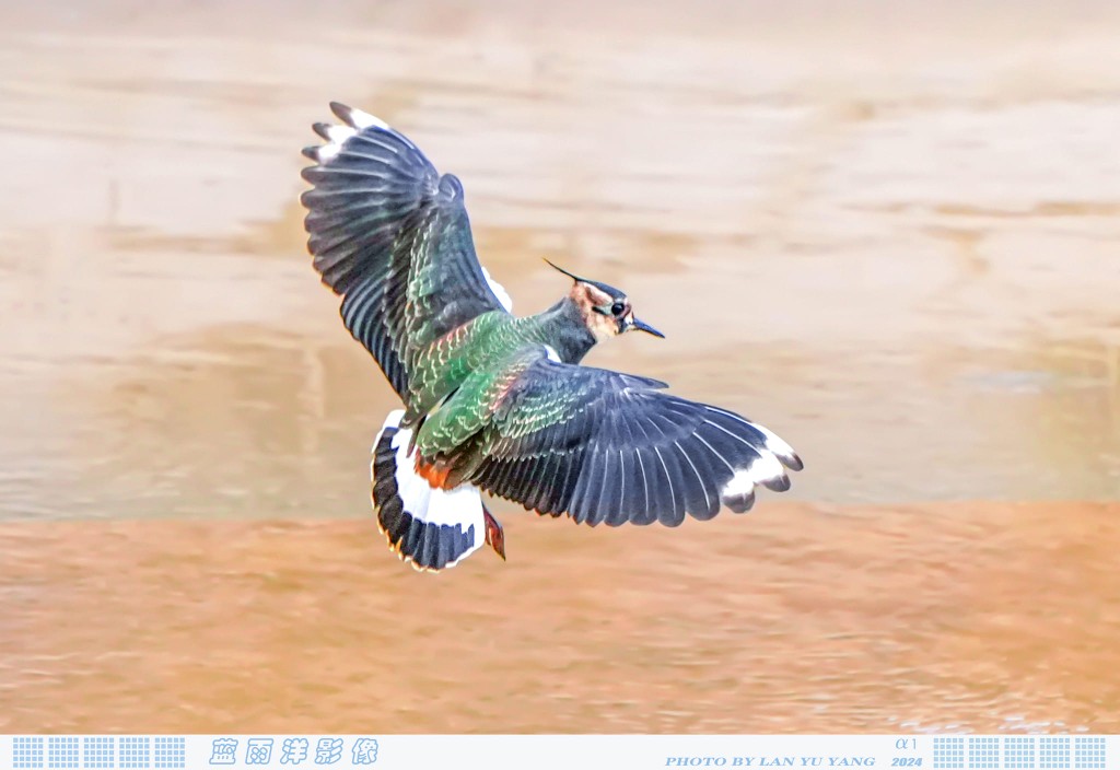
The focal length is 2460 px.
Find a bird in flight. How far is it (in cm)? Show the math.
Pixel: (500, 374)
Opposite edges: (301, 196), (674, 525)
Apparent span = √((674 - 301)² + (525 - 196)²) = 497 px
Real span ≈ 40.0 cm
Distance from the camera = focal length · real span / apparent span = 2460 · 40.0 / 497 = 198.0 cm
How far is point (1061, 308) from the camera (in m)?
2.43
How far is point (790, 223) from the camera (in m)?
2.44
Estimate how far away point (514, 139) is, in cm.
244.8
